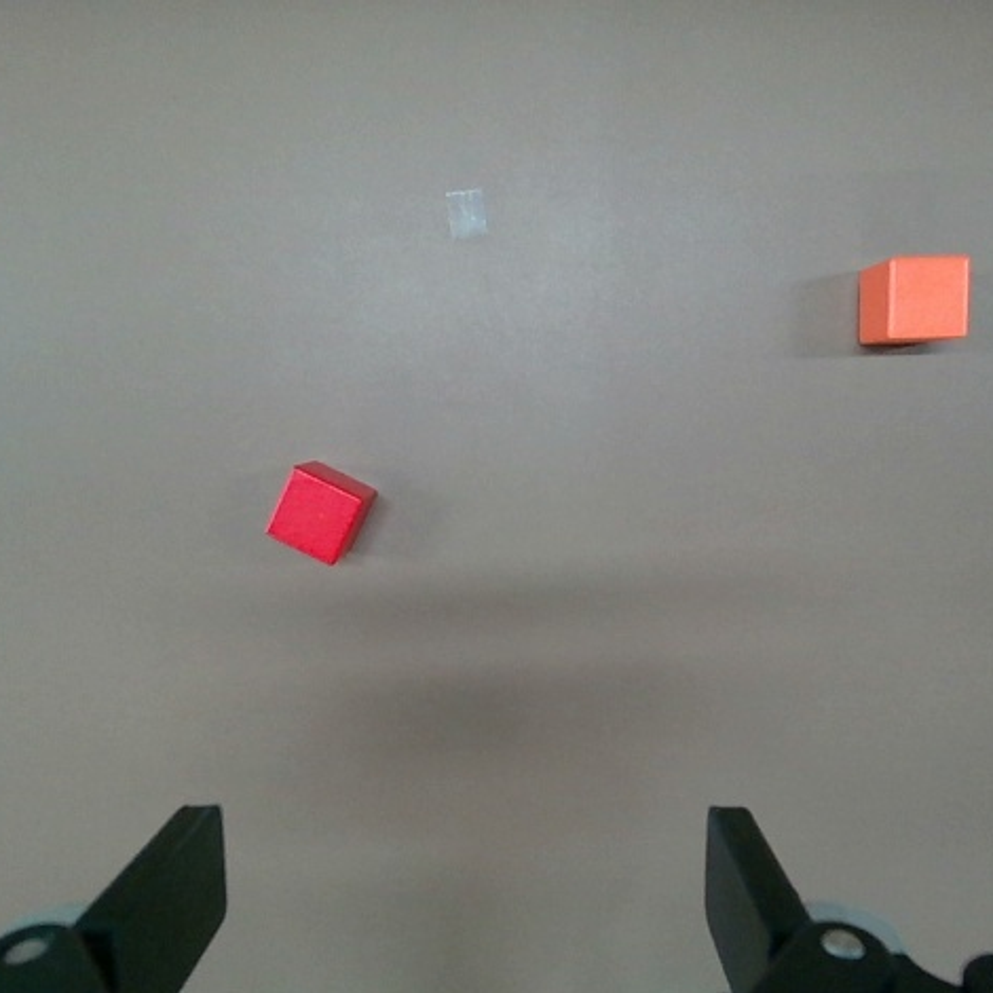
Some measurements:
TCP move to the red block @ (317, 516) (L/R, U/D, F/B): left by 11.9cm, then up by 3.0cm, then forward by 36.1cm
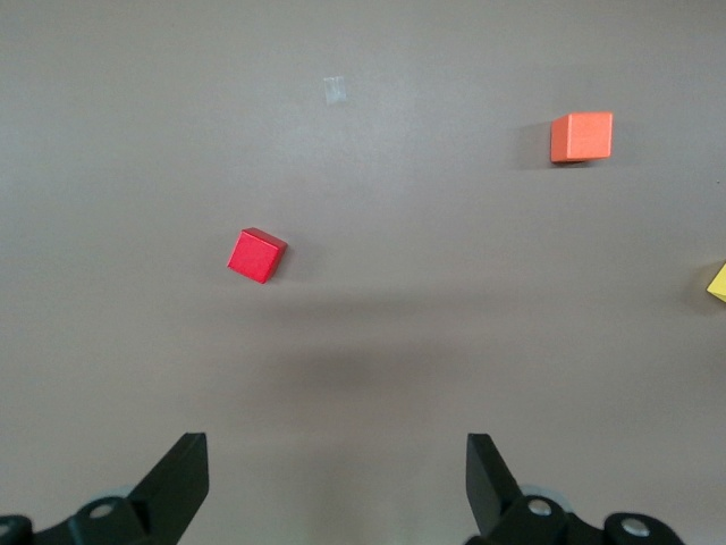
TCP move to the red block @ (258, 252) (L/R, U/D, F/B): left by 11.7cm, then up by 6.0cm, then forward by 35.6cm
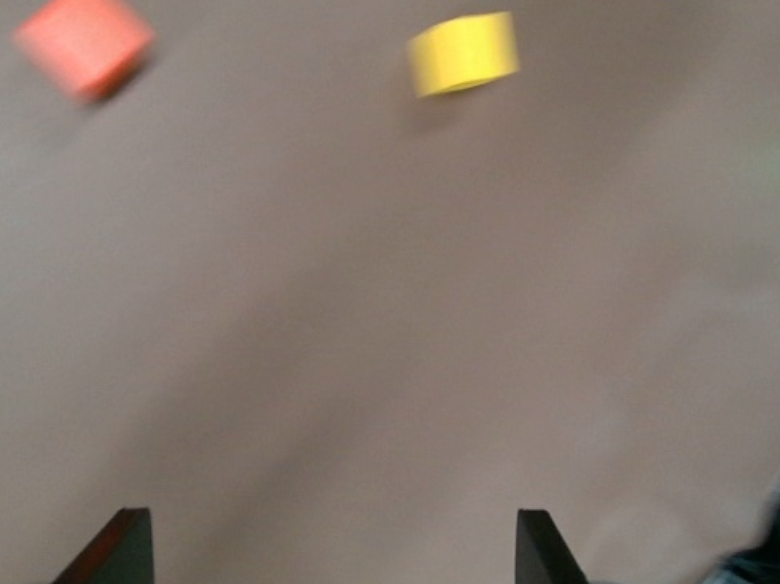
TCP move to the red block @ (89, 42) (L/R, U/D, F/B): left by 17.5cm, then up by 20.1cm, then forward by 25.1cm
